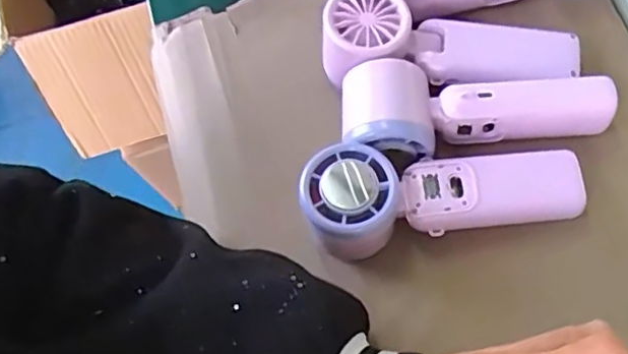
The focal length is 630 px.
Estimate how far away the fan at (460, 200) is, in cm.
37.3
